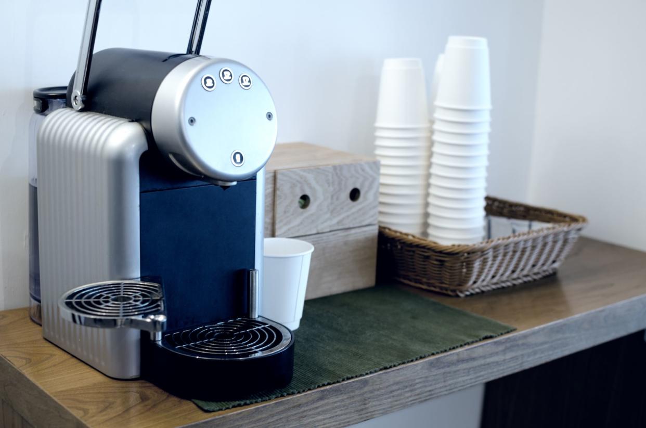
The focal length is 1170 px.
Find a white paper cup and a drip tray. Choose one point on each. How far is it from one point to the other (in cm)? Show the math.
White paper cup: pixel (285, 280), depth ≈ 117.8 cm
Drip tray: pixel (220, 360), depth ≈ 101.6 cm
Gap across the image ≈ 7.9 cm
Depth gap = 117.8 - 101.6 = 16.2 cm
Straight-line distance = √(gap across the image² + depth gap²) = √(7.9² + 16.2²) = 18.0 cm
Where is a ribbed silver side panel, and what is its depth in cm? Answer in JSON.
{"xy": [90, 227], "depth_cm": 104.5}
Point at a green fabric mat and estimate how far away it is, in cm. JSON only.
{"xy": [369, 337], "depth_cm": 120.5}
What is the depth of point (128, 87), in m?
1.045
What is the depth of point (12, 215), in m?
1.220
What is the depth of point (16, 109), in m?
1.199
